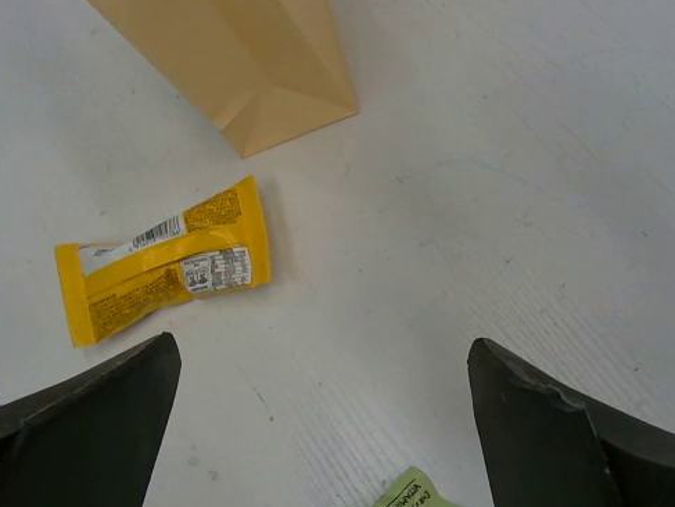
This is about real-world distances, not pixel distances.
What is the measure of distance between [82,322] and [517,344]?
0.25 metres

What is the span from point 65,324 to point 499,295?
279 millimetres

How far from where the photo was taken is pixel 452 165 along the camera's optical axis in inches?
12.31

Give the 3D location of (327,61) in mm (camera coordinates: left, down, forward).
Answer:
(5, -108, 314)

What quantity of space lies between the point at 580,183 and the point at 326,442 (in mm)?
196

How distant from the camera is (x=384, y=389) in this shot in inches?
11.51

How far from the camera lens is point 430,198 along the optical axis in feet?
1.02

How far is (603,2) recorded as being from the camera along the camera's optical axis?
311 millimetres

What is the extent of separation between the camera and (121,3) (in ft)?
0.81

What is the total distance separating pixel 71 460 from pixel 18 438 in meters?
0.01

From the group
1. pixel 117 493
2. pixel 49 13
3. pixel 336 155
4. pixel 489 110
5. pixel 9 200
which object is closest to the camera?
pixel 117 493

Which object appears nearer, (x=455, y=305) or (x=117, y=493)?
(x=117, y=493)

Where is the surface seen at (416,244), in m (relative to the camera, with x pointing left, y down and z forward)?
(-0.045, -0.005, 0.307)

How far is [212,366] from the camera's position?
324 mm

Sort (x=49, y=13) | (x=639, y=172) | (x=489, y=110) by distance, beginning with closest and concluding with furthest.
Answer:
1. (x=639, y=172)
2. (x=489, y=110)
3. (x=49, y=13)

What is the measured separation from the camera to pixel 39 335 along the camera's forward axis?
14.34 inches

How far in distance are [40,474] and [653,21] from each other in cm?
34.9

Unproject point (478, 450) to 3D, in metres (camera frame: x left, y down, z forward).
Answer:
(-0.073, 0.102, 0.271)

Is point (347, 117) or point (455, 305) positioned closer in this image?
point (455, 305)

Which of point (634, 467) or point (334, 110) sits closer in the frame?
point (634, 467)

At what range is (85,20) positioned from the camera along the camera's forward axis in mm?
421

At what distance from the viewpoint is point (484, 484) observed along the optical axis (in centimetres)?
26.7

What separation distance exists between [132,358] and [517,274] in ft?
0.72
